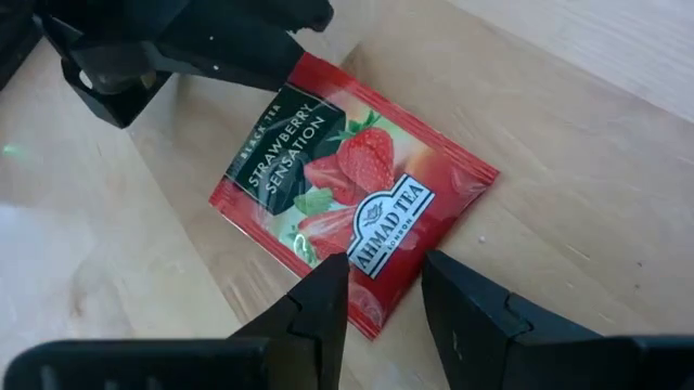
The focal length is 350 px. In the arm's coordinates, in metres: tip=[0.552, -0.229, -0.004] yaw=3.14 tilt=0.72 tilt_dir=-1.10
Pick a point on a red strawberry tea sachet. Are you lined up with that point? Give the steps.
Red strawberry tea sachet: pixel (352, 200)
Spot straight below the gripper: (382, 260)
Gap right in the image ~ -0.002 m
Gap up in the image ~ 0.015 m
Image right, in the arm's axes = (cos(yaw), sin(yaw)) = (cos(3.14), sin(3.14)) = (-1.000, 0.002)
Image up, in the arm's axes = (-sin(yaw), cos(yaw)) = (-0.002, -1.000)
Move = gap right * image right + gap up * image up = -0.002 * (-1.000, 0.002) + 0.015 * (-0.002, -1.000) = (0.002, -0.015) m
Goal = tip + move = (0.552, -0.229) + (0.002, -0.015) = (0.554, -0.244) m
Distance to move = sqrt(0.002**2 + (-0.015)**2) = 0.015 m
Lined up (within 0.02 m)? 0.015 < 0.02, so yes
